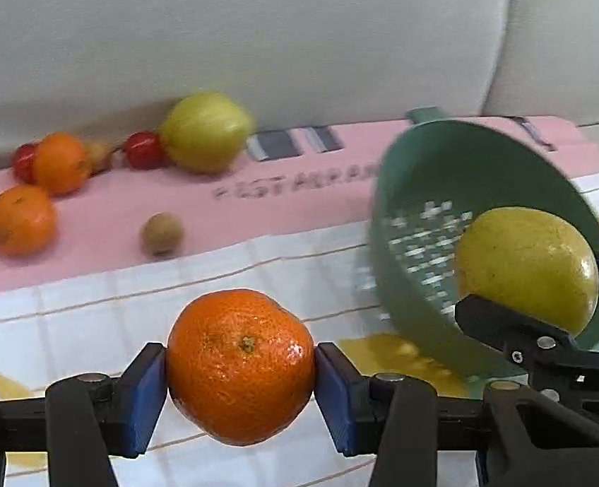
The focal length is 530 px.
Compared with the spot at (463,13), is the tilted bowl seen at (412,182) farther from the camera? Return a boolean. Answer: False
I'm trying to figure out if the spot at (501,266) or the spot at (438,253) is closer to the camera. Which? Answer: The spot at (501,266).
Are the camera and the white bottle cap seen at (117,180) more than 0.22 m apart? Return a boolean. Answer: Not in frame.
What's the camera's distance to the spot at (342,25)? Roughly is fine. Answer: 0.44 m.
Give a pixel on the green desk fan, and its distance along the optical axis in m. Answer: Not in the image.
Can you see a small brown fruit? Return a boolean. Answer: True
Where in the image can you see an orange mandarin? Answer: (240,364)
